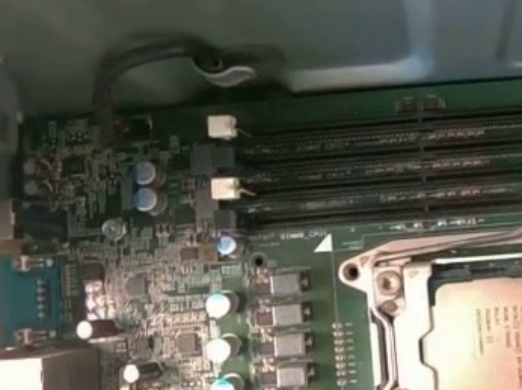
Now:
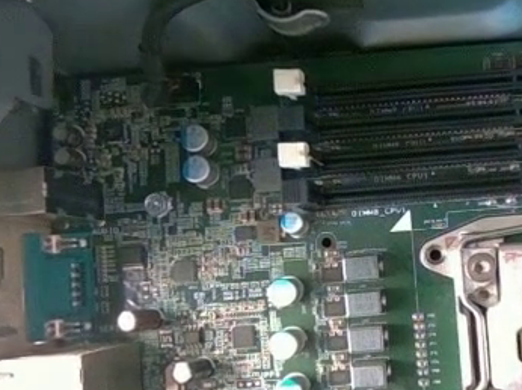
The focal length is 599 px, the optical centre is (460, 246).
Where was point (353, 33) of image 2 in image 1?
[284, 81]
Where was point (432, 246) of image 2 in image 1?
[349, 264]
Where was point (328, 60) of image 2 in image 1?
[262, 104]
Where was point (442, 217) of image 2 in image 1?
[359, 239]
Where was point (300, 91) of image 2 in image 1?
[232, 133]
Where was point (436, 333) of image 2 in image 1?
[353, 339]
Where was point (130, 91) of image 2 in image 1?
[91, 130]
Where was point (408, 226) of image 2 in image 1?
[329, 247]
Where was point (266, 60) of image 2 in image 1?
[209, 104]
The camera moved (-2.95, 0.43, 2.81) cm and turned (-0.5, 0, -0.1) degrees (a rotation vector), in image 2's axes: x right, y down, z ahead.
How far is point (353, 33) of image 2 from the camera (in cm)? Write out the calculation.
In image 1: (284, 81)
Lens distortion: small
Without the rotation = (284, 81) rotated by (0.5, 0, 0.1) degrees = (284, 75)
Shift in x = 284 - 353 = -69 px
Pixels from centre = 284 - 460 = -176 px
Depth = (focal length × move right - pixels from centre × move ahead) / shift = (599 × (-2.95) - (-176) × 2.81) / (-69) = (-1767.05 - (-494.56)) / (-69) = -1272.49 / (-69) = 18.4 cm
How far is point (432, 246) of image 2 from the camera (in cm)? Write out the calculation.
In image 1: (349, 264)
Lens distortion: small
Without the rotation = (349, 264) rotated by (0.5, 0, 0.1) degrees = (349, 259)
Shift in x = 349 - 432 = -83 px
Pixels from centre = 349 - 460 = -111 px
Depth = (focal length × move right - pixels from centre × move ahead) / shift = (599 × (-2.95) - (-111) × 2.81) / (-83) = (-1767.05 - (-311.91)) / (-83) = -1455.14 / (-83) = 17.5 cm
